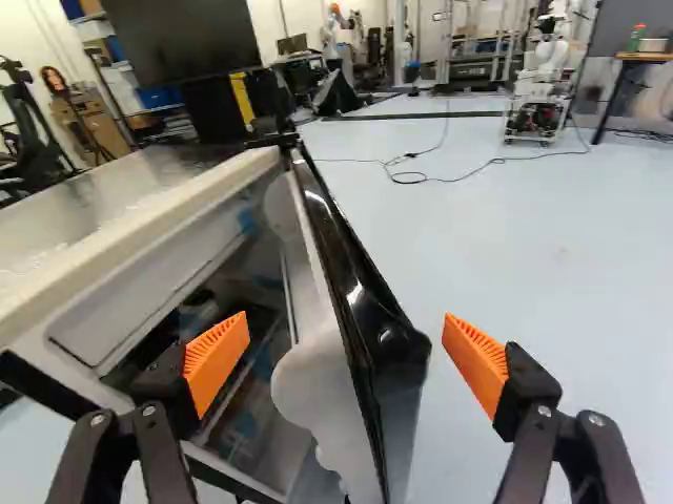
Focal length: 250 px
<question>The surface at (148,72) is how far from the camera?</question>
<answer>320.9 centimeters.</answer>
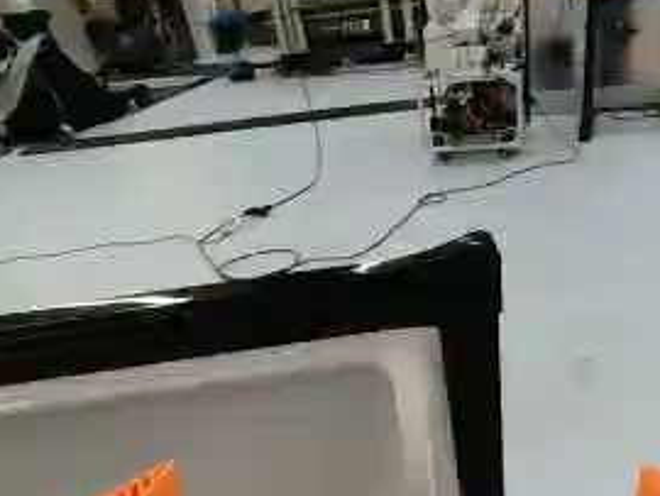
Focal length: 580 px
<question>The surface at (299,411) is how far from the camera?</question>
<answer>30.6 centimeters.</answer>
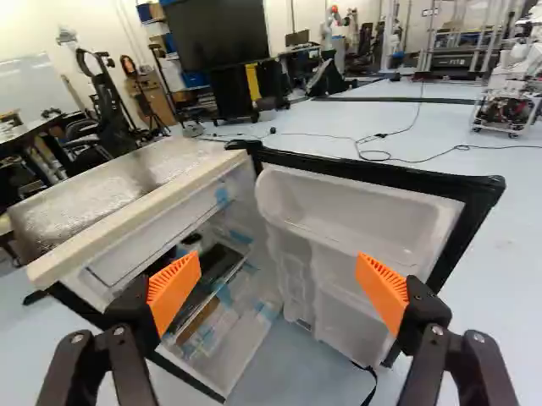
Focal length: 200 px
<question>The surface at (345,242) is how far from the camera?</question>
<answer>43.5 centimeters.</answer>
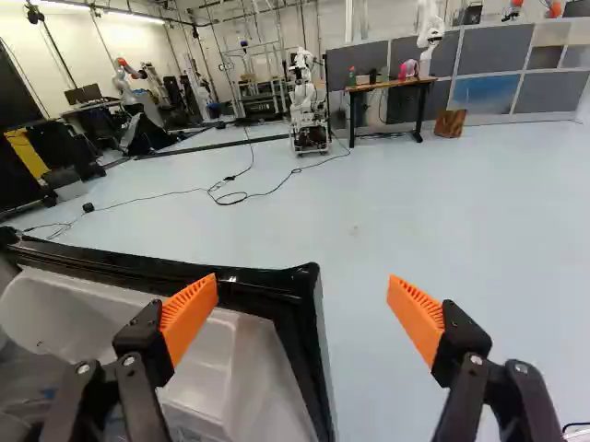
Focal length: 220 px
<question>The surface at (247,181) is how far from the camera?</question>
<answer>254.6 centimeters.</answer>
